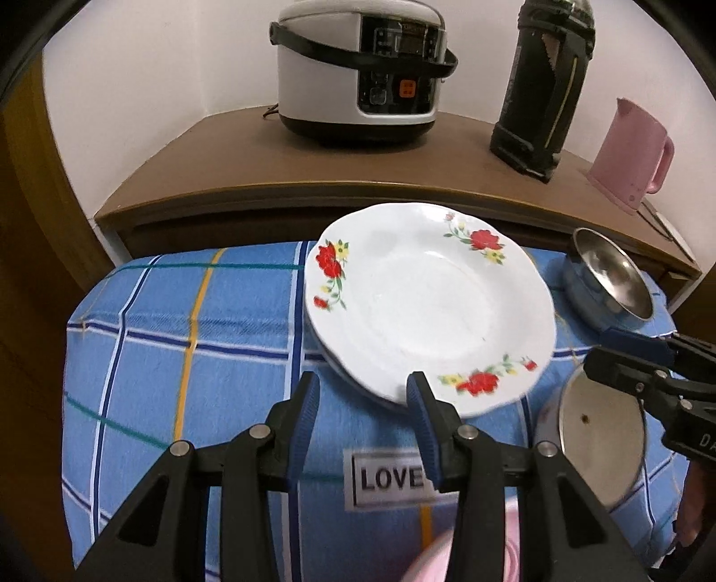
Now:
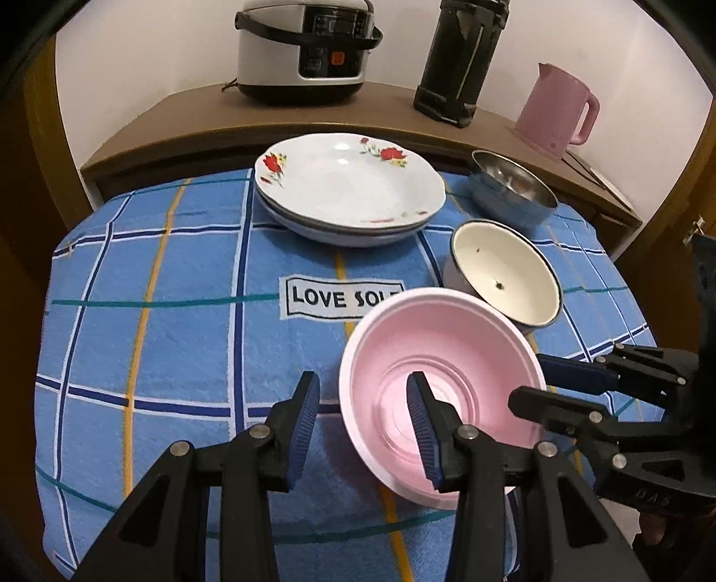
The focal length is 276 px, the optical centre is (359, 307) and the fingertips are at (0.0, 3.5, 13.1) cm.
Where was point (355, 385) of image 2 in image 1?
out of view
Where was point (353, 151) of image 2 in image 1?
[435, 233]
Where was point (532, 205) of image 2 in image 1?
[632, 317]
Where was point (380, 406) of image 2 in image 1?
out of view
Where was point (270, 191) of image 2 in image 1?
[325, 324]
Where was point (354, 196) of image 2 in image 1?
[440, 318]
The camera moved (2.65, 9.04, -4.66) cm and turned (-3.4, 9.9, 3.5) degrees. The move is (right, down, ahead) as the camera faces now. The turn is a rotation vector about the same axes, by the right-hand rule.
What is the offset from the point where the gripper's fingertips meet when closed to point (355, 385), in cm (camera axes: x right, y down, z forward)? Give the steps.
Same point in image 1: out of view, so can't triangulate
Depth ≈ 11.8 cm
Right of the camera = (x - centre x) · depth / focal length = (355 - 359) · 11.8 / 276 = -0.2 cm
Down from the camera = (y - centre y) · depth / focal length = (385 - 307) · 11.8 / 276 = 3.3 cm
Offset = (right, down, depth) - fingertips = (-0.2, 3.3, 11.8) - (0.0, 3.5, 13.1) = (-0.2, -0.2, -1.3) cm
Would the fingertips close on that exact spot? yes
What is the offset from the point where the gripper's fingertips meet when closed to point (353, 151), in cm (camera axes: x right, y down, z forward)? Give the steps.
Same point in image 1: (435, 233)
Lens distortion: too large to triangulate
Depth ≈ 25.8 cm
Right of the camera ≈ -0.6 cm
Down from the camera ≈ -16.4 cm
Offset = (right, down, depth) - fingertips = (-0.6, -16.4, 25.8) - (0.0, 3.5, 13.1) = (-0.6, -19.9, 12.7) cm
Would the fingertips close on that exact spot? no
